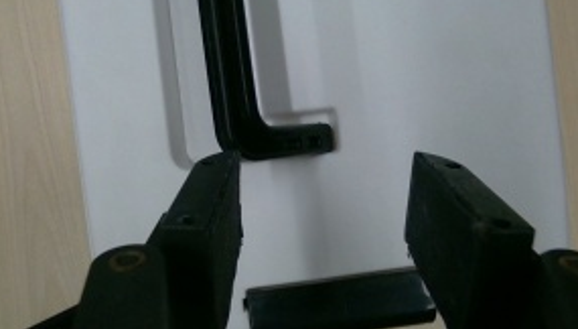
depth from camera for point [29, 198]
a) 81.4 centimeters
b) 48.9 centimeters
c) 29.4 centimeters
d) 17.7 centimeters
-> c)
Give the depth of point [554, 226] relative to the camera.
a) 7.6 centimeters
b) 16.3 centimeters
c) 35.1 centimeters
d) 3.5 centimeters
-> b)
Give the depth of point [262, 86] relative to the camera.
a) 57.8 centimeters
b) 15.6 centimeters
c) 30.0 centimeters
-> b)
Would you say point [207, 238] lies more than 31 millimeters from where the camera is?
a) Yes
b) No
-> a)
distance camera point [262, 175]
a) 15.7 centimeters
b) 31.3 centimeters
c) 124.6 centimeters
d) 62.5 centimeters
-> a)
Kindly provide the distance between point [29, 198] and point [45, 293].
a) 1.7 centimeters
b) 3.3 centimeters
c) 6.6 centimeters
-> c)
